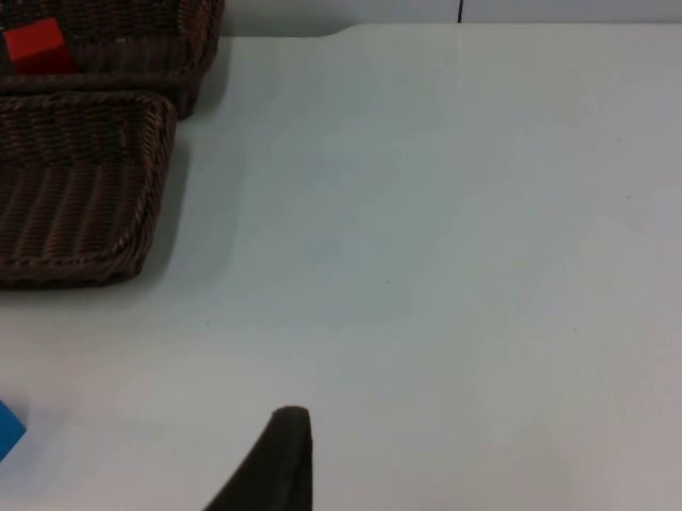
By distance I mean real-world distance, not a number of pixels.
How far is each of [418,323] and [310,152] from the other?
208 millimetres

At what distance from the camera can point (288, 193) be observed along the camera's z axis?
0.56 metres

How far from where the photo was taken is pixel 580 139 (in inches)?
22.95

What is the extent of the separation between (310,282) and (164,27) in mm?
369

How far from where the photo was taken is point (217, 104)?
0.64 metres

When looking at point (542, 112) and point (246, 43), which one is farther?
point (246, 43)

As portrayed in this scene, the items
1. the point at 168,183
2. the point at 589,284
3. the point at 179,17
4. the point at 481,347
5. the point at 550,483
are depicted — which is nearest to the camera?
the point at 550,483

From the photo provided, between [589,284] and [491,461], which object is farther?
[589,284]

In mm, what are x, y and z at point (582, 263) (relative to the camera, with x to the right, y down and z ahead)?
(183, -8, 493)

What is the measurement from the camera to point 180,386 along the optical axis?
0.44 metres

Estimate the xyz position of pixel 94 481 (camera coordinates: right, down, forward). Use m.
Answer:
(-0.150, 0.127, 0.400)

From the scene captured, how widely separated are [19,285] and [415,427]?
0.31 meters

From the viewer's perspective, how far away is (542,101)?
62.0cm

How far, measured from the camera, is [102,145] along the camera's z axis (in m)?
0.56

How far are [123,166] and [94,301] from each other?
136 mm

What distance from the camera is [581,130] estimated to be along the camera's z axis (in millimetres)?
591

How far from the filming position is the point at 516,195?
1.779ft

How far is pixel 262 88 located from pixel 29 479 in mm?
416

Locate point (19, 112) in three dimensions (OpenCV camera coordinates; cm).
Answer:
(-26.8, -13.6, 55.0)

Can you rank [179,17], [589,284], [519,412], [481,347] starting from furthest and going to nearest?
[179,17] > [589,284] > [481,347] > [519,412]

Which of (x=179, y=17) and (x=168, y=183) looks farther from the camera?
(x=179, y=17)

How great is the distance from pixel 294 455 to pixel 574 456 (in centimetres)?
34.8

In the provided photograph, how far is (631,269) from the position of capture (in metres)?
0.49
